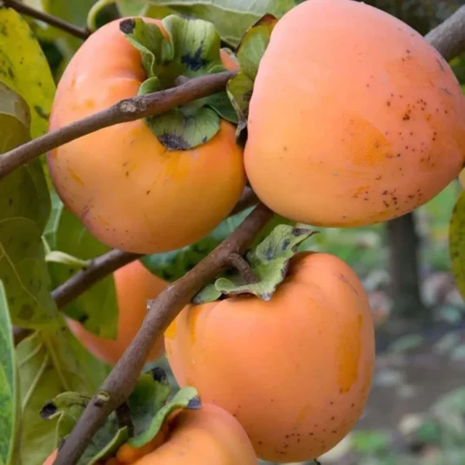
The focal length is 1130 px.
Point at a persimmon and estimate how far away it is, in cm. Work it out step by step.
Position in the image: (135, 157)
Edges: (77, 52), (189, 243)
Size in pixels = sqrt((189 - 77)**2 + (243 - 52)**2) = 221 px
Actual size ~ 7.4 cm
Distance from the camera = focal length * actual size / size in pixels = 1130 * 7.4 / 221 = 37.8 cm
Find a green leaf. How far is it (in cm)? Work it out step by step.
Position in the image: (202, 248)
Edges: (150, 271), (279, 215)
Size in pixels = sqrt((279 - 150)**2 + (271 - 215)**2) = 141 px
Actual size ~ 5.8 cm
Distance from the camera = focal length * actual size / size in pixels = 1130 * 5.8 / 141 = 46.5 cm
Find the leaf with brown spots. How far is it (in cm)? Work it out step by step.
Position in the image: (82, 249)
Edges: (56, 206), (107, 337)
Size in pixels = sqrt((107 - 56)**2 + (337 - 206)**2) = 141 px
Actual size ~ 6.0 cm
Distance from the camera = focal length * actual size / size in pixels = 1130 * 6.0 / 141 = 48.1 cm
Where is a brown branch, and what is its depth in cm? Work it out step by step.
Position in the image: (91, 276)
Edges: (54, 299), (138, 254)
Size in pixels = sqrt((138 - 54)**2 + (299 - 254)**2) = 95 px
Actual size ~ 3.9 cm
Distance from the camera = focal length * actual size / size in pixels = 1130 * 3.9 / 95 = 46.4 cm
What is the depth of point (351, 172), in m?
0.357
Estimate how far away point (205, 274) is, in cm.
37.3
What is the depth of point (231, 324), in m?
0.362
